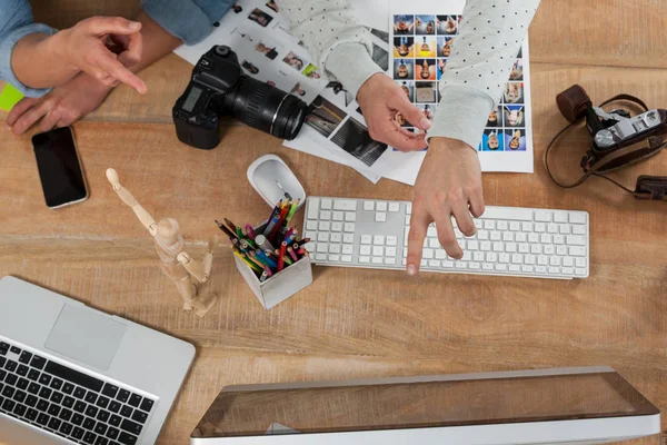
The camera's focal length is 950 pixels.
Which has the bigger maximum extent, the white computer keyboard near [481, 250] or the camera lens near [266, 108]?
(1) the white computer keyboard
(2) the camera lens
-> 1
Is the width of the black smartphone above 0.086 meters?
(1) Yes
(2) No
-> 2
What's the minimum gripper opening that fits around the black dslr camera near [232, 101]?
(1) 0.08 meters
(2) 0.14 meters
-> 2
How far does the black smartphone extend at its longest?
(1) 0.11 meters
(2) 0.08 meters
(3) 0.05 meters
(4) 0.17 meters
-> 1
How wide is the wooden mannequin figure, so I know how far to open the claw?
(1) 0.02 meters
(2) 0.04 meters
(3) 0.08 meters
-> 3
What's the camera lens near [266, 108]'s width?
(1) 0.07 meters
(2) 0.01 meters
(3) 0.04 meters
(4) 0.02 meters
-> 1
